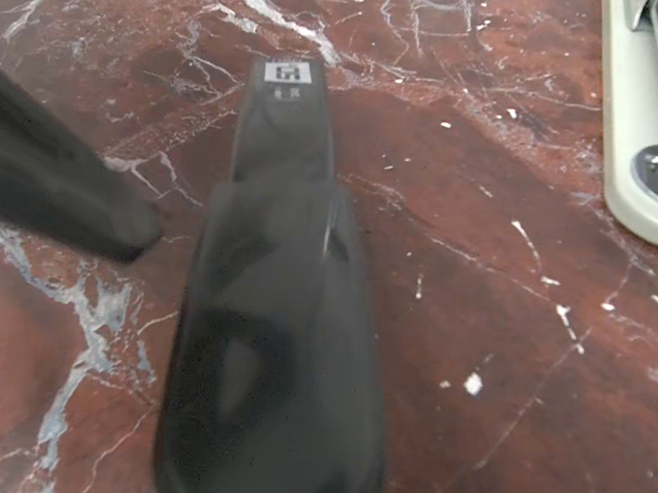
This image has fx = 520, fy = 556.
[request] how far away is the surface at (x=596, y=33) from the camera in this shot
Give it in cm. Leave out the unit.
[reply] 24.5
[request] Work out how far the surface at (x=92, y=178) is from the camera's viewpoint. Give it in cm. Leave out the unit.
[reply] 6.3
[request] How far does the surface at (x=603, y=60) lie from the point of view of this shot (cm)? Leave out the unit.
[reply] 23.0
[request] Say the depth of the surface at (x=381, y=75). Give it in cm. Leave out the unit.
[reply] 22.1
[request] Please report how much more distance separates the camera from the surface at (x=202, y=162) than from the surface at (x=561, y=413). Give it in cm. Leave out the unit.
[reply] 5.1
